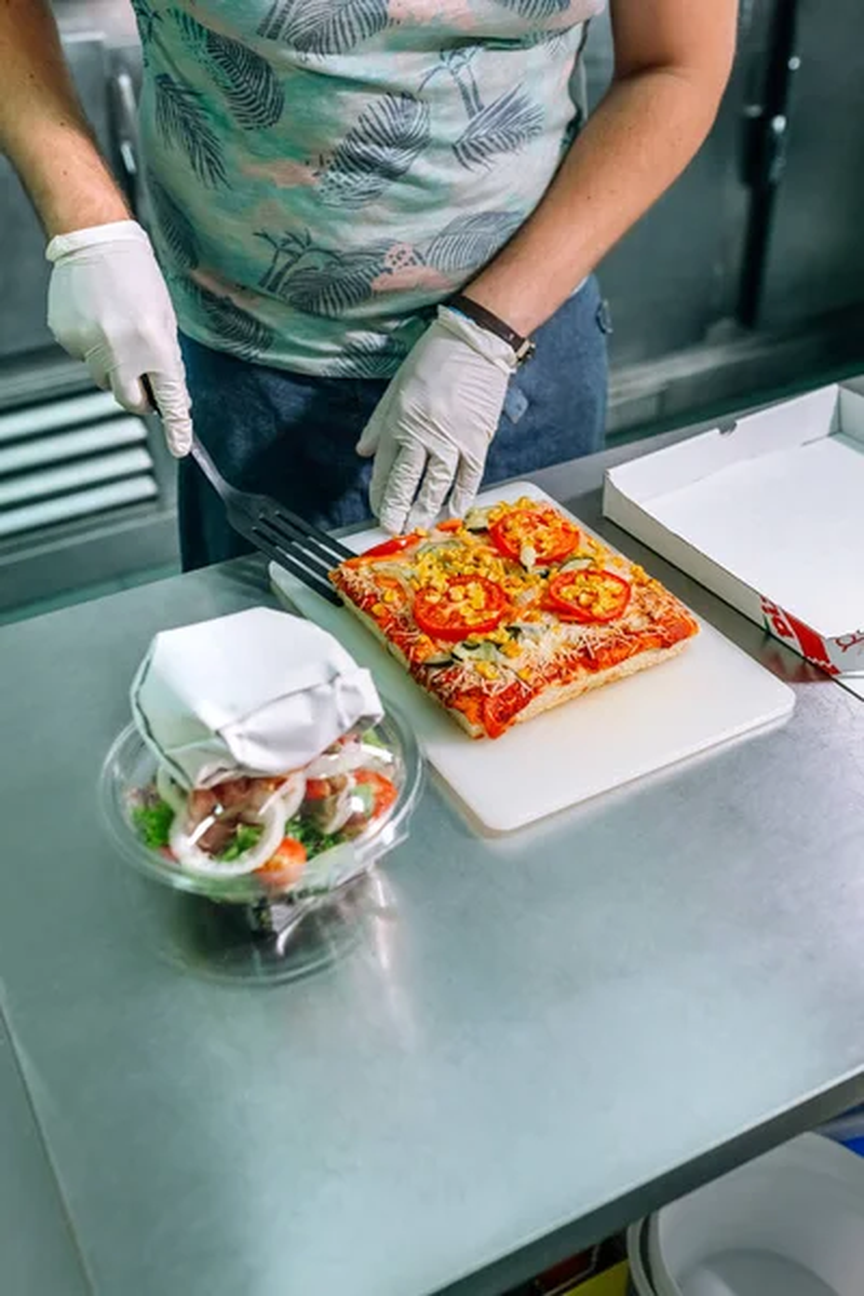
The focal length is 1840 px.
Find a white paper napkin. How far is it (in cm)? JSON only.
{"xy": [247, 696], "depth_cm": 97.8}
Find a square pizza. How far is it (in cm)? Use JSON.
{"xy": [513, 612], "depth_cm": 121.2}
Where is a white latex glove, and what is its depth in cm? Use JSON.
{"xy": [119, 320], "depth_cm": 129.4}
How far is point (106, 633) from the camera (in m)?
1.280
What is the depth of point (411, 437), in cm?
133.3
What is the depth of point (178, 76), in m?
1.339
